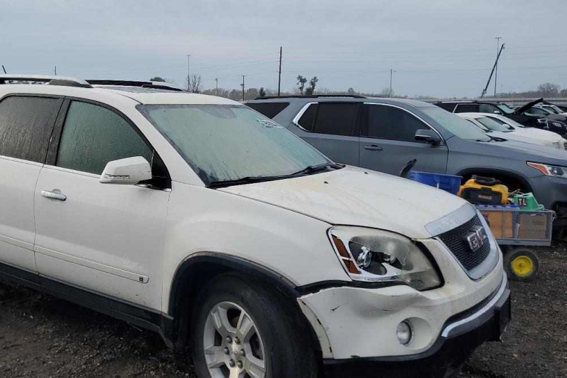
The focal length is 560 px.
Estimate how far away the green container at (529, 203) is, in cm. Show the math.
Edges: (513, 202), (542, 204)
True size: about 30.4 cm
Size in pixels = sqrt((542 - 513)^2 + (204 - 202)^2) = 29 px
Distance from the camera = focal length * true size / size in pixels = 560 * 30.4 / 29 = 587.0 cm
